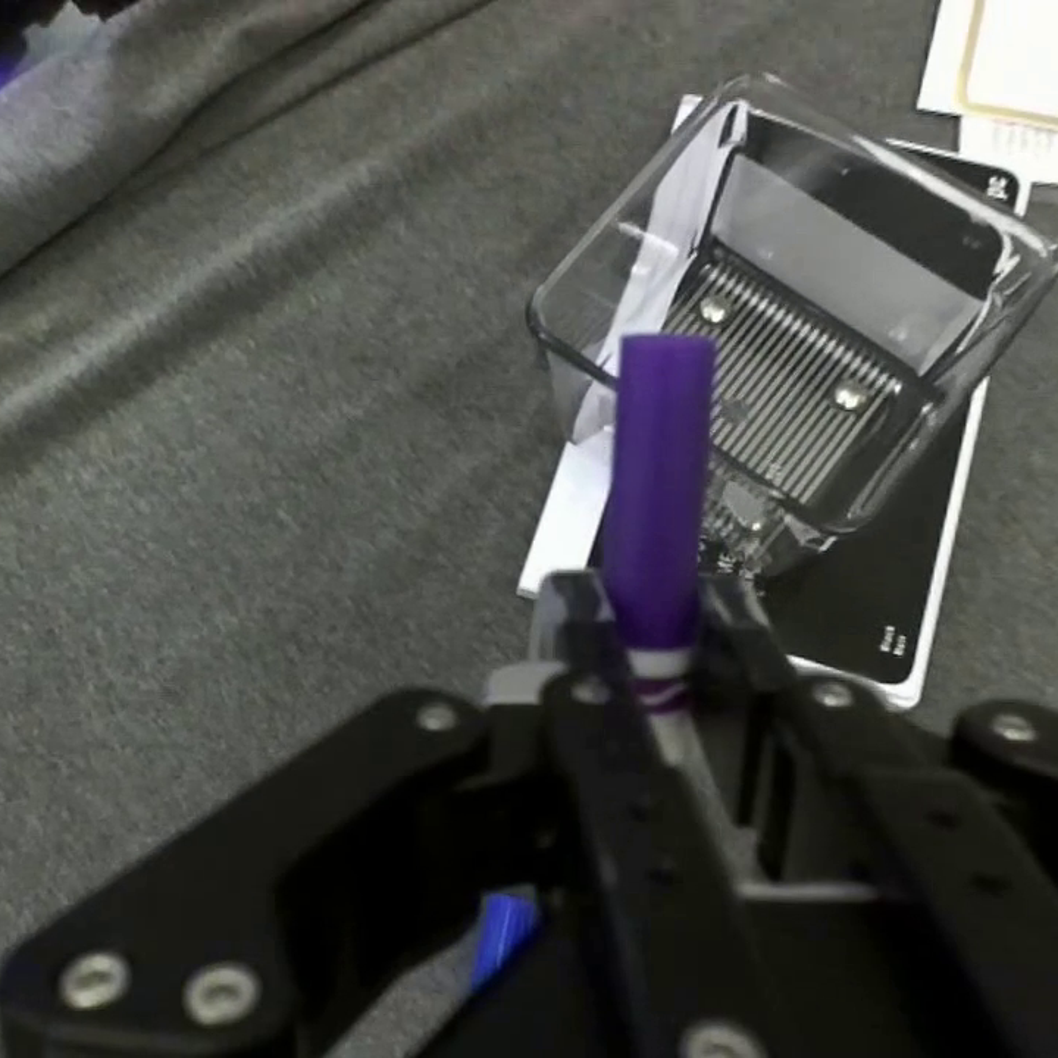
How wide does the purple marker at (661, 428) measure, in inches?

0.5 in

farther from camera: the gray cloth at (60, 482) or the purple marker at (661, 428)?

the gray cloth

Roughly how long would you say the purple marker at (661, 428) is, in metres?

0.050 m

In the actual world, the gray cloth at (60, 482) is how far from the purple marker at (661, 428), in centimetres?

27.7 cm

